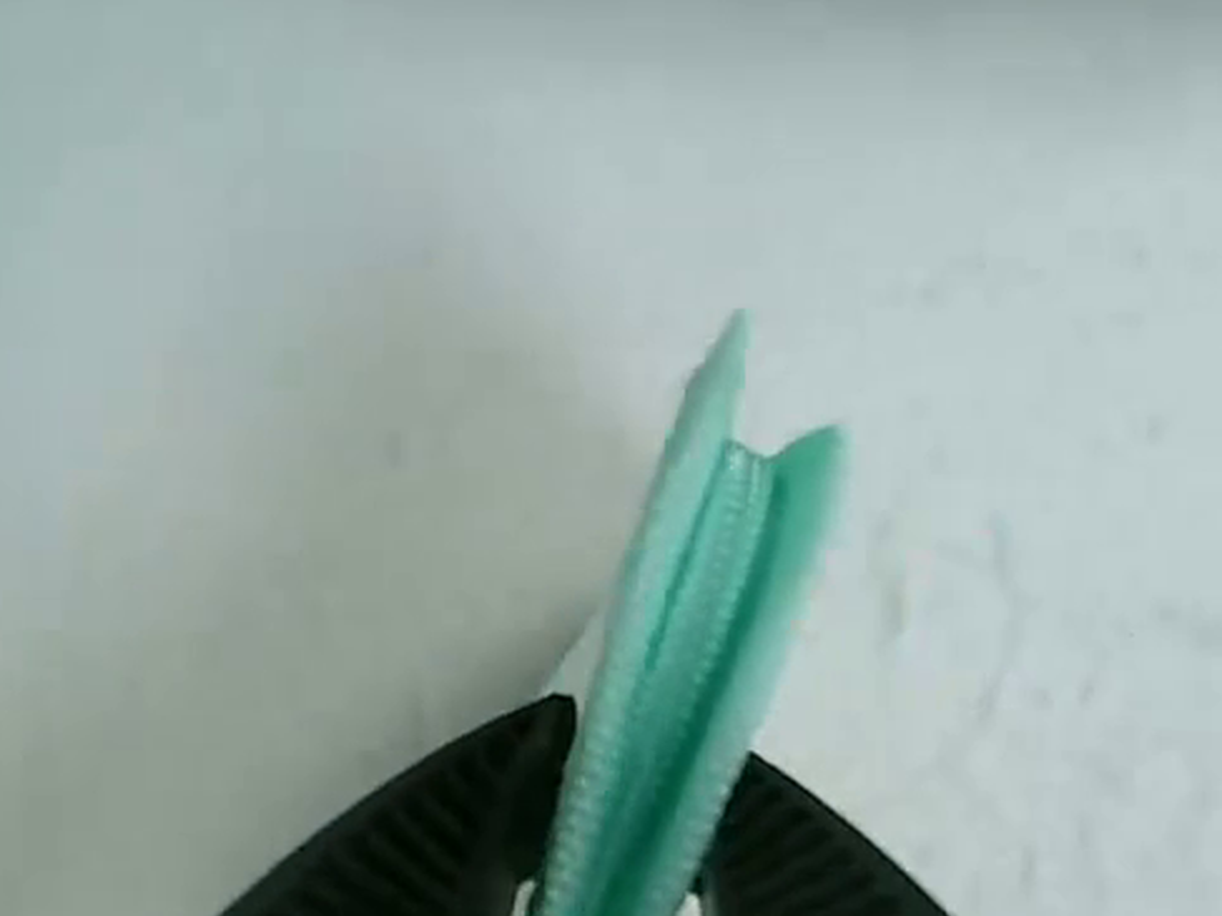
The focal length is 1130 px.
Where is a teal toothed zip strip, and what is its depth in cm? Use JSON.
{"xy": [651, 731], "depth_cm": 12.7}
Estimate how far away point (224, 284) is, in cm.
35.2
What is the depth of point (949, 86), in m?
0.318
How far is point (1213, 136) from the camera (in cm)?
30.2
